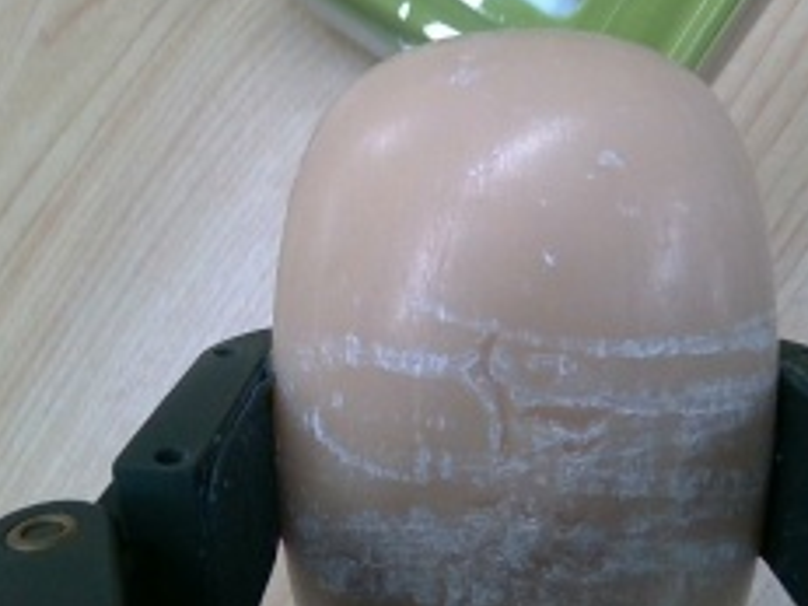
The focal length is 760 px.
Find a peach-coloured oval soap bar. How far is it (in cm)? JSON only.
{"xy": [529, 348], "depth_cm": 6.6}
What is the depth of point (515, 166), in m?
0.065
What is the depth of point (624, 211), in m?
0.065
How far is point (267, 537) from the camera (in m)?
0.082
